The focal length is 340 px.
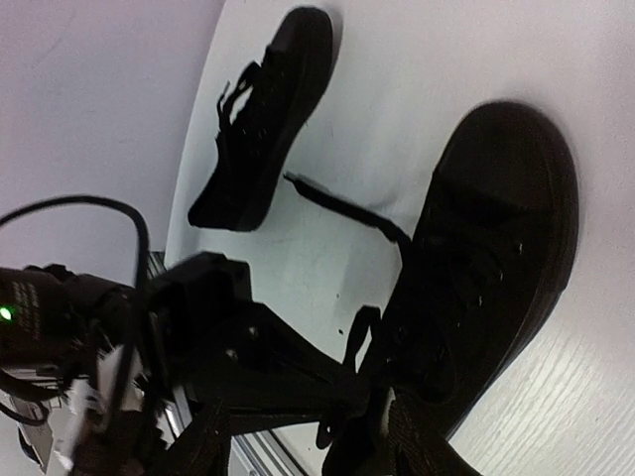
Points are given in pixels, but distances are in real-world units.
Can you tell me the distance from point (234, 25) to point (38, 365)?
518mm

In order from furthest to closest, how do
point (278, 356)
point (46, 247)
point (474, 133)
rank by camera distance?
point (46, 247) → point (278, 356) → point (474, 133)

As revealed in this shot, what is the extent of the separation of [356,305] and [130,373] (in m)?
0.18

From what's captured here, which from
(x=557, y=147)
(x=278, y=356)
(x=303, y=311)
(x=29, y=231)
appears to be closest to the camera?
(x=557, y=147)

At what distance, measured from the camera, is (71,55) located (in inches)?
16.09

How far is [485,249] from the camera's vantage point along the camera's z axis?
14.7 cm

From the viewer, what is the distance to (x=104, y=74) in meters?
0.46

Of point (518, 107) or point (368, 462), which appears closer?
point (518, 107)

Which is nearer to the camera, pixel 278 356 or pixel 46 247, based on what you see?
pixel 278 356

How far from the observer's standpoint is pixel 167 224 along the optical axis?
2.132ft

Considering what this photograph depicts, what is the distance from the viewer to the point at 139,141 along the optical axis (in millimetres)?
546

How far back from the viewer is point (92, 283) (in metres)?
0.19

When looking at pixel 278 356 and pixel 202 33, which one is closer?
pixel 278 356

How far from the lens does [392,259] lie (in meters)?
0.24

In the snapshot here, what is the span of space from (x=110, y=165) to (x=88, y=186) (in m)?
0.06

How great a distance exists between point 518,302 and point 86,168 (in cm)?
63.5

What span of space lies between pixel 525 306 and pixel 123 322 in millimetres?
203

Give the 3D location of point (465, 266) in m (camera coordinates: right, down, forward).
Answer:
(0.075, 0.013, 0.153)

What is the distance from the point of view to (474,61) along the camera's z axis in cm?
18.8

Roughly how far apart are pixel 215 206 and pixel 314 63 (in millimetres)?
166

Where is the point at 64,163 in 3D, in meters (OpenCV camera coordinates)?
(-0.426, -0.131, 0.479)

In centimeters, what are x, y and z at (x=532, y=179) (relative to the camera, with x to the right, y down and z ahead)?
(10.1, -2.7, 13.1)

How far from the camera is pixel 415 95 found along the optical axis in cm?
22.6
